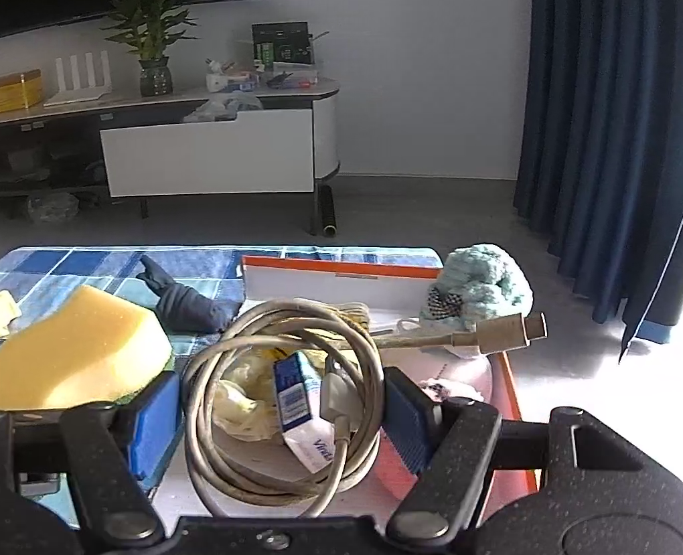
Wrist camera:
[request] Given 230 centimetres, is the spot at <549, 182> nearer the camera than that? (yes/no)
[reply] yes
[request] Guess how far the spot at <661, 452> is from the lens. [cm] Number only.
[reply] 77.2
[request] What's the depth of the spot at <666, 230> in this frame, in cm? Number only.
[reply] 85.8
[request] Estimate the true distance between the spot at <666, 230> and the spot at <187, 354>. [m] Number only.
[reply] 0.926
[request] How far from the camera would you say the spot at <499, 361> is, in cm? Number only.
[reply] 34.6
